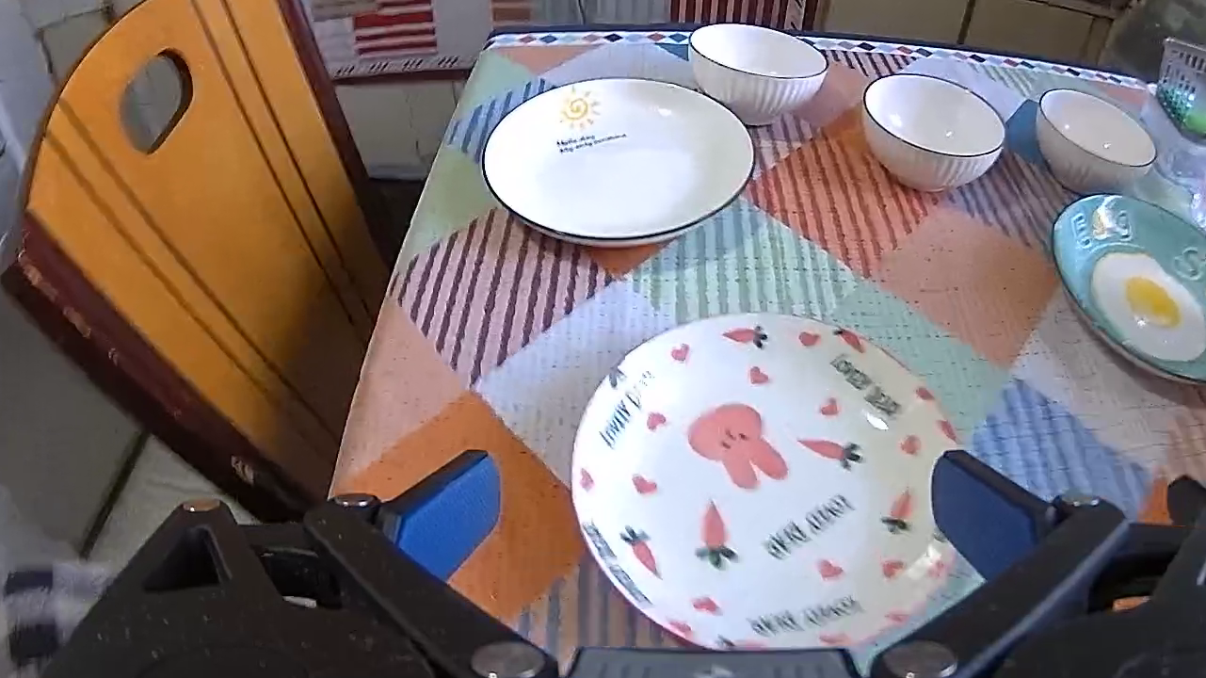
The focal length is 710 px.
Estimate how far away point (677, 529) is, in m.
0.337
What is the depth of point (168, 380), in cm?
32.1
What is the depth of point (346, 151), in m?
0.608
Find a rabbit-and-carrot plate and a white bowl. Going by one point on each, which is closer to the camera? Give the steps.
Rabbit-and-carrot plate: at (755, 461), depth: about 36.7 cm
White bowl: at (786, 79), depth: about 52.5 cm
Comparison: 36.7 < 52.5
Closer to the camera: rabbit-and-carrot plate
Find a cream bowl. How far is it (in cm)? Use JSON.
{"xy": [1095, 160], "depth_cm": 50.9}
